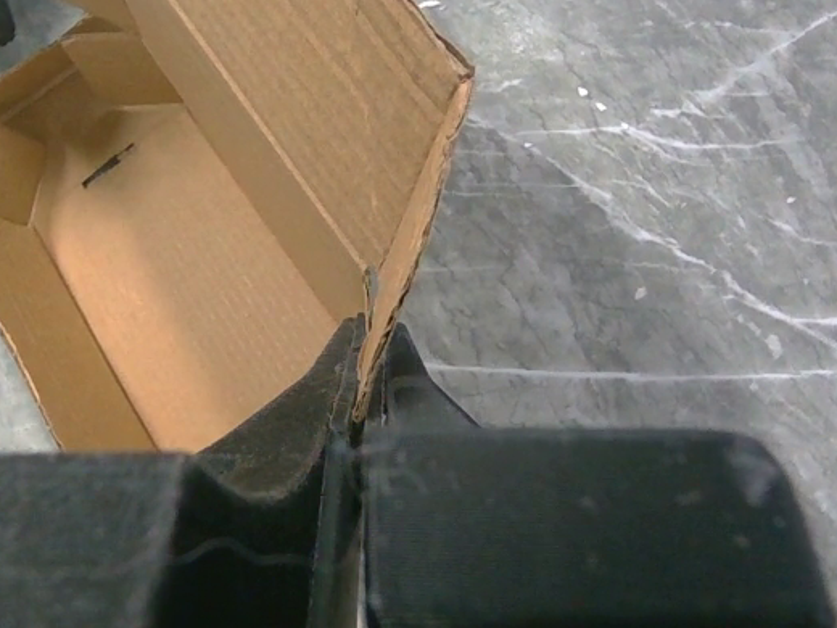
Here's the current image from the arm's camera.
1. How far is the box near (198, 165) from where the picture was taken?
(a) 21.3 cm
(b) 30.8 cm
b
2. Relative to the gripper, how far over to the left or right is the box?
(a) 8.5 cm to the left
(b) 8.5 cm to the right
a
